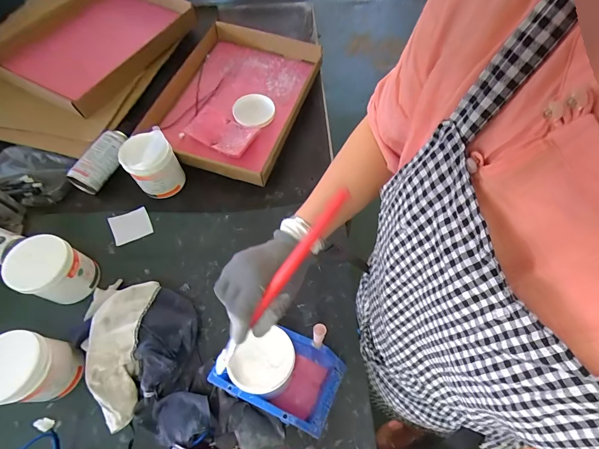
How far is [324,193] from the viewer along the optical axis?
421 mm

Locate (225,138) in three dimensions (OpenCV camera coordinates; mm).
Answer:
(-167, -194, 769)

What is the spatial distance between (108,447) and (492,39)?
26.94 inches

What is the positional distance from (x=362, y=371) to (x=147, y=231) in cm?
49.5

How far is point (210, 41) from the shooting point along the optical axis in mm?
897

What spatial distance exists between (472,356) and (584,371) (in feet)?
0.257

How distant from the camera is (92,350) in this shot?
51.4cm

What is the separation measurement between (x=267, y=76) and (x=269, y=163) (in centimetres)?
29.7

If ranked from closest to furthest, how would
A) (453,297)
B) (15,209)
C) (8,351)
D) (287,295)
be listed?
(453,297) → (287,295) → (8,351) → (15,209)

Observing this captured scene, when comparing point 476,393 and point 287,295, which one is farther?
point 287,295

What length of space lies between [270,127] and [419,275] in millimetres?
605

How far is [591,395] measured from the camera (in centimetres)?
15.3

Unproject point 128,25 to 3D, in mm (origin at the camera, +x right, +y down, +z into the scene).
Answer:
(-488, -568, 1014)

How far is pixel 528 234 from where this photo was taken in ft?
0.590

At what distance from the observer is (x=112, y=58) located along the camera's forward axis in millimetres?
1129

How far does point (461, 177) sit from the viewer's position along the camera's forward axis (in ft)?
0.672

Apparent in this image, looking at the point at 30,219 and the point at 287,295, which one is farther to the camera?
the point at 30,219

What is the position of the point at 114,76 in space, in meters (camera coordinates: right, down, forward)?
(-0.421, -0.337, 0.802)

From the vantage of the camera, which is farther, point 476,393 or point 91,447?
point 91,447

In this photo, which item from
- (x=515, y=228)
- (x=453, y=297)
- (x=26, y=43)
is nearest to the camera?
(x=515, y=228)

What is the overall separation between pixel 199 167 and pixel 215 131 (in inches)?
3.81

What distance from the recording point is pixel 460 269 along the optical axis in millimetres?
213

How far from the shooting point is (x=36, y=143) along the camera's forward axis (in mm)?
788
